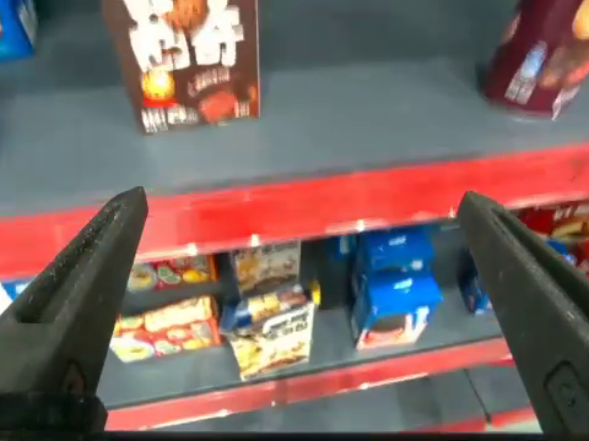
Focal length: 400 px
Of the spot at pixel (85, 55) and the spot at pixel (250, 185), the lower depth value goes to the spot at pixel (250, 185).
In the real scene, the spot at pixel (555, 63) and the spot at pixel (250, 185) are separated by 8.5 inches, point to point.
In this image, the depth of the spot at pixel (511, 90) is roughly 11.8 inches.
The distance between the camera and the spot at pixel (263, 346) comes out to 19.4 inches.
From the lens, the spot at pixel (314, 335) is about 23.7 inches away.
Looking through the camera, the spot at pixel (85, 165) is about 10.2 inches away.
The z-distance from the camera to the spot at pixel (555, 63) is 10.8 inches.
